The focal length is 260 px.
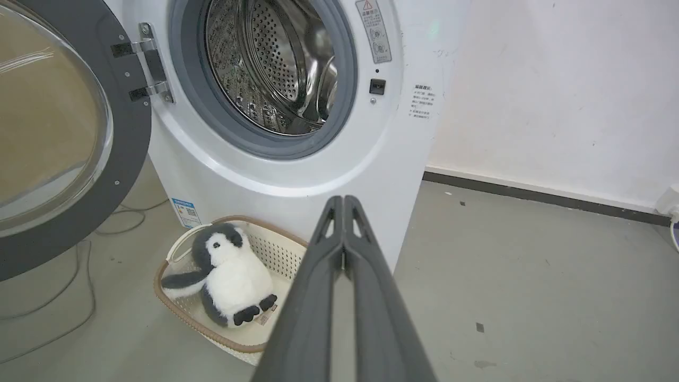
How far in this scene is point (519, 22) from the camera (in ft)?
2.21

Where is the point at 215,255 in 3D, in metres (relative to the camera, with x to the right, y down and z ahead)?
(-0.249, 0.134, 0.527)

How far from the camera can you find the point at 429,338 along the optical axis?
1.860 ft

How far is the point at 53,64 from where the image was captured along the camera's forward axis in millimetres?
345

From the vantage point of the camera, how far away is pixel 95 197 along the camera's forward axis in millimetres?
443

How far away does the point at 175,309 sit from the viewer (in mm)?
440

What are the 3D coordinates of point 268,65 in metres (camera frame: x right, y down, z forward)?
(-0.209, -0.370, 0.773)

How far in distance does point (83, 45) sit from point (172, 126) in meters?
0.20

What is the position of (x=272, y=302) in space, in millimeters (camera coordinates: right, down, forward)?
(-141, 244, 558)

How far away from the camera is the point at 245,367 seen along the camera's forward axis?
50.8 centimetres

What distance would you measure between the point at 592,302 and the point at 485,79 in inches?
26.64

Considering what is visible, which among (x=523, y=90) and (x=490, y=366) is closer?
(x=490, y=366)

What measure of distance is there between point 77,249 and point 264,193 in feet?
2.06

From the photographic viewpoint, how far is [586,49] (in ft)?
2.18

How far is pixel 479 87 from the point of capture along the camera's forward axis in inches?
31.16

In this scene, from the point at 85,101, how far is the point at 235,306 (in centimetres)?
43.2

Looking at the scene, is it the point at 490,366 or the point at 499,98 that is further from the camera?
the point at 499,98

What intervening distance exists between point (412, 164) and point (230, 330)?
0.47m

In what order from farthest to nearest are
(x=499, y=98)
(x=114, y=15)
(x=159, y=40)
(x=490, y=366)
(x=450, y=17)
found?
(x=499, y=98) > (x=490, y=366) > (x=159, y=40) > (x=114, y=15) > (x=450, y=17)

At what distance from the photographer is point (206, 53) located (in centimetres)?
49.9

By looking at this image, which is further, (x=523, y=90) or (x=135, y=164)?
(x=523, y=90)

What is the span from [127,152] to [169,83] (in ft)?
0.50

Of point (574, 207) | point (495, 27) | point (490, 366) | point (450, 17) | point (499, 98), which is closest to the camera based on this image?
point (450, 17)
